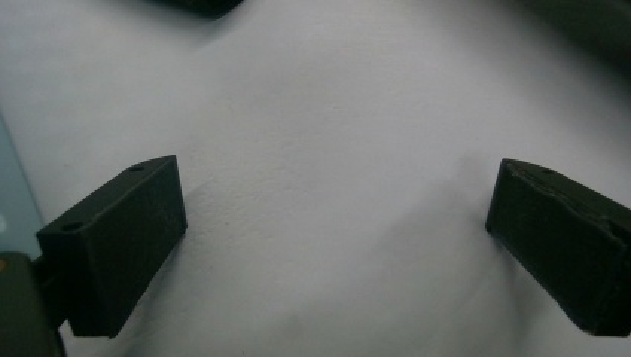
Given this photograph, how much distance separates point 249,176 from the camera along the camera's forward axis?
10.4 cm

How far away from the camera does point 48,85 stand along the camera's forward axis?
0.386 feet

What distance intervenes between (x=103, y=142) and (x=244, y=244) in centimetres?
6.1

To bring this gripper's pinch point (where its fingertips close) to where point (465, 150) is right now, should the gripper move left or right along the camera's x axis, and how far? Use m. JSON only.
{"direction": "right", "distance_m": 0.041}

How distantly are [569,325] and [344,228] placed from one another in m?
0.067

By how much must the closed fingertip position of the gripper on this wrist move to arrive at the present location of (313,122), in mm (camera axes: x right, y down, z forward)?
(-11, -22, 2)

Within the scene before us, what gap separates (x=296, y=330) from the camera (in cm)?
8.6

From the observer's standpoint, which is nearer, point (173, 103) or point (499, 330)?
point (499, 330)

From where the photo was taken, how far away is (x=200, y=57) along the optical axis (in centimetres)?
12.4

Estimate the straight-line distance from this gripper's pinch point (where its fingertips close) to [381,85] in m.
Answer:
0.041

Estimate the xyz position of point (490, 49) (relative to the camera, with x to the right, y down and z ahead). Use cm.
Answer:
(7.0, -5.2, 12.9)

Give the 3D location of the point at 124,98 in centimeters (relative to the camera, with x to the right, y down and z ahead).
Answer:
(-6.9, -2.9, 11.6)

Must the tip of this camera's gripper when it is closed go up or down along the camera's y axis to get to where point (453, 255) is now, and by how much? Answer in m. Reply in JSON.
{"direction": "down", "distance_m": 0.021}

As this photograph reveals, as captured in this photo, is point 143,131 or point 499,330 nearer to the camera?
point 499,330

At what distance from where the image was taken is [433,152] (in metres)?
0.109

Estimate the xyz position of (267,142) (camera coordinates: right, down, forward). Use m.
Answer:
(-0.016, -0.012, 0.110)

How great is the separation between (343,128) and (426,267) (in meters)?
0.052

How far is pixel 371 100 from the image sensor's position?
118 millimetres

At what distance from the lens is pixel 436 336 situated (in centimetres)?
8.6

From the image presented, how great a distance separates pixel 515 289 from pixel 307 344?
61mm

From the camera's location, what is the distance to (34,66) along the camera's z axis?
12.1cm

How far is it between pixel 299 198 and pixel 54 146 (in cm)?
8.5

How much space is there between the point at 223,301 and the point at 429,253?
6.0 cm

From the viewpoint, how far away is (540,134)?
11.3 cm
